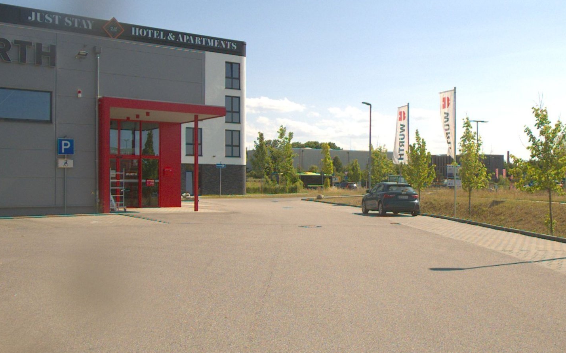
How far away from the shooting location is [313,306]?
7703 mm

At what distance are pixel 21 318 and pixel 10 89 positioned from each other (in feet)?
63.0

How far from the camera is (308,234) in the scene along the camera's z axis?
57.4ft

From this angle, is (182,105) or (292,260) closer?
(292,260)

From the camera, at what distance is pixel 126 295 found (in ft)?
27.9

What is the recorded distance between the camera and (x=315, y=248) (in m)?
14.2

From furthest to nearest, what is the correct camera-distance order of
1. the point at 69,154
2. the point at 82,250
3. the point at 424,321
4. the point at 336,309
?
the point at 69,154 > the point at 82,250 > the point at 336,309 > the point at 424,321

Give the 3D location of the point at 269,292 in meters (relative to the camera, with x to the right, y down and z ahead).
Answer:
(-0.18, 1.48, 8.63)

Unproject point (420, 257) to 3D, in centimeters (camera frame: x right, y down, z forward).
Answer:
(266, 151, 1223)

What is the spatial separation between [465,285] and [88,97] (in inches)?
795

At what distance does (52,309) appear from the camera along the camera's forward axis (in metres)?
7.74

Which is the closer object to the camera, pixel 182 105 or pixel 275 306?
pixel 275 306

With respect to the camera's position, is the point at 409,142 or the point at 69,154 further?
the point at 409,142

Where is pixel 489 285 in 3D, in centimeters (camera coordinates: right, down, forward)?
(295, 149, 897)

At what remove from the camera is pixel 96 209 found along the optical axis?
2588 cm

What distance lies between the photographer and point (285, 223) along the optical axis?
854 inches

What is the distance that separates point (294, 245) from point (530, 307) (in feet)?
25.1

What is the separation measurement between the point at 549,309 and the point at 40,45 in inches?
873

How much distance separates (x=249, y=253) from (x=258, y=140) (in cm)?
6067

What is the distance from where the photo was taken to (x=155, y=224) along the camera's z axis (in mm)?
20706

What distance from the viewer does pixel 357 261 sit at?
11752 millimetres

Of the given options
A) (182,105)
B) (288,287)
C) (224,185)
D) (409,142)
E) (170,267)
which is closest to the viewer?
(288,287)

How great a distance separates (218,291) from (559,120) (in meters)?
21.8
